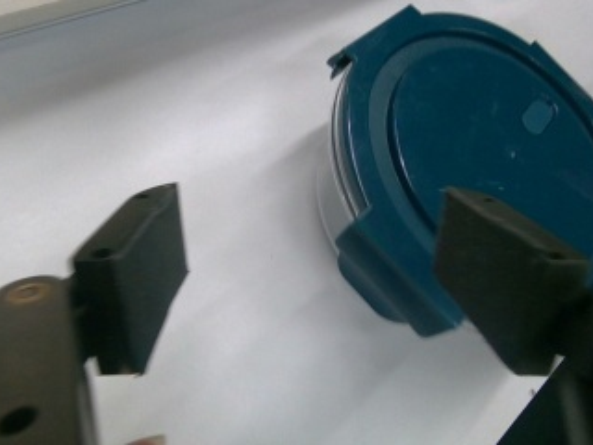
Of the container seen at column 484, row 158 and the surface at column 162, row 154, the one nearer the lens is the container seen at column 484, row 158.
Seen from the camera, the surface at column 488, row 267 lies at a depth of 0.09 m.
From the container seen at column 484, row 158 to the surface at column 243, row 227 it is 0.11 m.
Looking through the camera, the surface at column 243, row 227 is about 0.19 m away.
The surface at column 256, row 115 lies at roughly 0.22 m from the camera.
